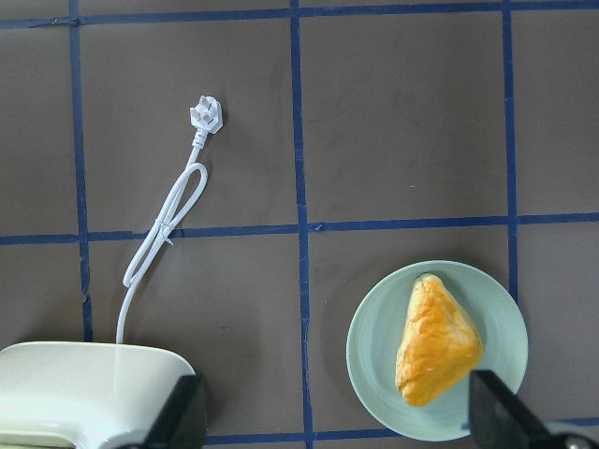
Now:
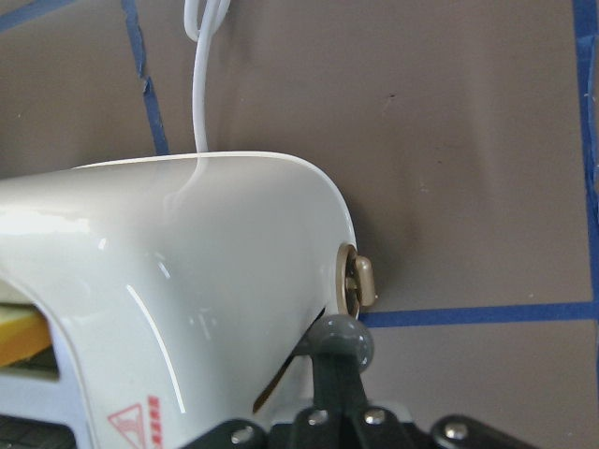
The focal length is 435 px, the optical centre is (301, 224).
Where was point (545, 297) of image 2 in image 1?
[284, 430]
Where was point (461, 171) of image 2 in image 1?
[252, 367]
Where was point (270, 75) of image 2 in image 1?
[163, 307]
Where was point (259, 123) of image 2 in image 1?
[152, 330]
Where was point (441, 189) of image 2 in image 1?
[242, 374]
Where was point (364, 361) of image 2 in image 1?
out of view
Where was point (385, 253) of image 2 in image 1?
[211, 405]
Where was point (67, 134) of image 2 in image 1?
[20, 315]
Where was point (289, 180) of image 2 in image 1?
[169, 375]
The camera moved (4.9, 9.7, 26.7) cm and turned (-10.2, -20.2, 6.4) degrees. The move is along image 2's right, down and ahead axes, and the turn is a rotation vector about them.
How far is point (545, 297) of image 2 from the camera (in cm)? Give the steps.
Match in image 1: (284, 430)
Lens distortion: small
Corrected for the turn = (284, 430) rotated by (10.2, 20.2, -6.4) degrees = (457, 342)
Shift in x = 457 − 545 = -88 px
Pixels from centre = 457 − 301 = 156 px
Depth = (focal length × move right − pixels from centre × move ahead) / shift = (435 × 4.9 − 156 × 26.7) / (-88) = (2131.5 − 4165.2) / (-88) = -2033.7 / (-88) = 23.1 cm
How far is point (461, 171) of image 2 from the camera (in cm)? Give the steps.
Match in image 1: (252, 367)
Lens distortion: small
Corrected for the turn = (252, 367) rotated by (10.2, 20.2, -6.4) degrees = (419, 283)
Shift in y = 283 − 171 = 112 px
Pixels from centre = 283 − 224 = 59 px
Depth = (focal length × move down − pixels from centre × move ahead) / shift = (435 × 9.7 − 59 × 26.7) / 112 = (4219.5 − 1575.3) / 112 = 2644.2 / 112 = 23.6 cm
